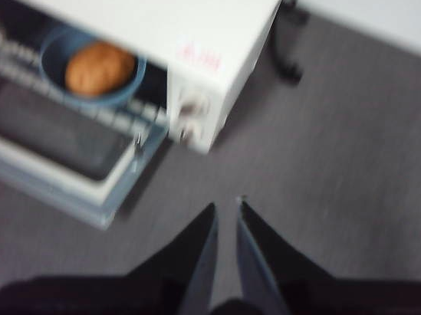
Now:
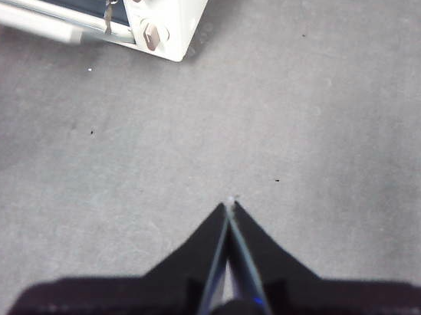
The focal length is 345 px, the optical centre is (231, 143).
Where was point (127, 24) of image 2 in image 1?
[165, 116]
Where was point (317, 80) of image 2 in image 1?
[327, 182]
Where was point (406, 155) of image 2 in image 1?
[398, 267]
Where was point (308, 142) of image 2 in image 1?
[312, 243]
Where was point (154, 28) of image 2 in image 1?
[191, 130]
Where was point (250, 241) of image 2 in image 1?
on the gripper
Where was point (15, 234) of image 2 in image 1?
hidden
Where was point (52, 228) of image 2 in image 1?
hidden
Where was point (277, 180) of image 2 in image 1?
hidden
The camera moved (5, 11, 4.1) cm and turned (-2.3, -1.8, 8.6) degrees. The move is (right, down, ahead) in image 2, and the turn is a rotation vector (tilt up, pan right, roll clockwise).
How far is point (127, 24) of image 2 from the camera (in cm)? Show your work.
In image 1: (165, 116)
Lens distortion: small
With the camera's turn undone = (165, 116) rotated by (2.3, 1.8, -8.6) degrees = (172, 112)
Parallax in y = 112 - 24 = 88 px
Pixels from centre = 112 - 143 = -31 px
Depth = (focal length * move down - pixels from centre * move ahead) / parallax = (345 * 11 - (-31) * 4.1) / 88 = (3795 - (-127.1)) / 88 = 3922.1 / 88 = 44.6 cm
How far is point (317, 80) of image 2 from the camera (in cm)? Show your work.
In image 1: (327, 182)
Lens distortion: small
With the camera's turn undone = (327, 182) rotated by (2.3, 1.8, -8.6) degrees = (342, 153)
Parallax in y = 153 - 80 = 73 px
Pixels from centre = 153 - 143 = 10 px
Depth = (focal length * move down - pixels from centre * move ahead) / parallax = (345 * 11 - 10 * 4.1) / 73 = (3795 - 41) / 73 = 3754 / 73 = 51.4 cm
